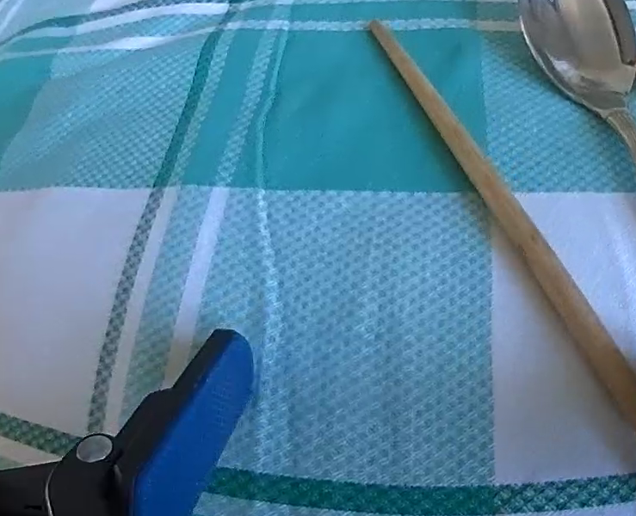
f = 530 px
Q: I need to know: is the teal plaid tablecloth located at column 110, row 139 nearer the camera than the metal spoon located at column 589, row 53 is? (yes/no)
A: No.
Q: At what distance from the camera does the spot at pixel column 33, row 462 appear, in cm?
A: 12 cm.
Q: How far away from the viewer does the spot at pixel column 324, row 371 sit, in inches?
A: 5 in.
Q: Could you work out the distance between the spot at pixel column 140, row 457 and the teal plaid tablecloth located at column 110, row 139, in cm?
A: 12 cm.
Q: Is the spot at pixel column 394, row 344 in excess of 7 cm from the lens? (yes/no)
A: Yes.
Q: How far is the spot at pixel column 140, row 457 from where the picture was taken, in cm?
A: 8 cm.
